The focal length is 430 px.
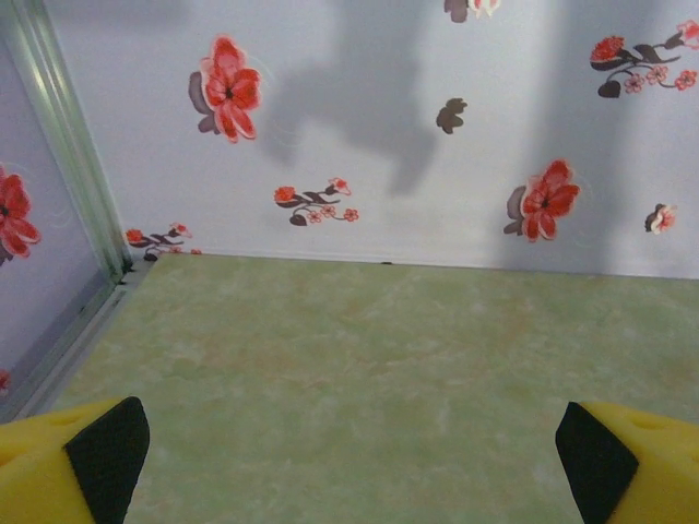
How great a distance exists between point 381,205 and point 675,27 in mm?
366

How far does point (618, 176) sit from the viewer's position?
537 mm

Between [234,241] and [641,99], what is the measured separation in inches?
21.51

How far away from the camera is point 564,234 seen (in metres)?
0.590

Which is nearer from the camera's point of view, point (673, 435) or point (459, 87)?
point (673, 435)

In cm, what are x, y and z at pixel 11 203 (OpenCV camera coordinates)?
(-37.6, -6.5, 47.2)

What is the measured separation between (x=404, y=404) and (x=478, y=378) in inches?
3.61

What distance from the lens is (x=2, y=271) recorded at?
0.467 metres

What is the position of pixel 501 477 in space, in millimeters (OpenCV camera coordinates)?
(136, 192, 379)

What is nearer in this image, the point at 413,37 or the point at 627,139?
the point at 413,37

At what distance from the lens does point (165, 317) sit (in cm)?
53.5

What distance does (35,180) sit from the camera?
50.3 cm

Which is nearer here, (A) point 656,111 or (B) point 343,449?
(B) point 343,449

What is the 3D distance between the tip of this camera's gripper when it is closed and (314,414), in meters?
0.356

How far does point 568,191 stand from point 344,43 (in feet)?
1.103

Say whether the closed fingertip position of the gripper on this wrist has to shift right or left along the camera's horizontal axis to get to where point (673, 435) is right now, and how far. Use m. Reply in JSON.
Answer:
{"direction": "right", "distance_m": 0.054}

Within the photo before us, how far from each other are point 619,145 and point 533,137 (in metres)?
0.105

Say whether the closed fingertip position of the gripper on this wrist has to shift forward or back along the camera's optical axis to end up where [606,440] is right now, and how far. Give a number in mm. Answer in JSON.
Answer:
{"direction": "back", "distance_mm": 17}

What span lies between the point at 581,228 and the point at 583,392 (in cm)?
23.4

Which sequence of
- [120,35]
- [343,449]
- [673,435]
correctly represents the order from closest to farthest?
[673,435]
[343,449]
[120,35]

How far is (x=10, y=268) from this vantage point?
0.476 metres

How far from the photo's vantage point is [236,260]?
2.085 feet

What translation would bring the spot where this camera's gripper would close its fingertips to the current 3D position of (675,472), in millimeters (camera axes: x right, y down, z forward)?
(47, 1, -33)

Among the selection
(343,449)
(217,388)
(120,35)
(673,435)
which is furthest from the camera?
(120,35)

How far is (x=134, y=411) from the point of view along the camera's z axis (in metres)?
0.089

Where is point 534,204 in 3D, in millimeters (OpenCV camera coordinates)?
(245, -76, 567)

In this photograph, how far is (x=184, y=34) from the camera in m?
0.476
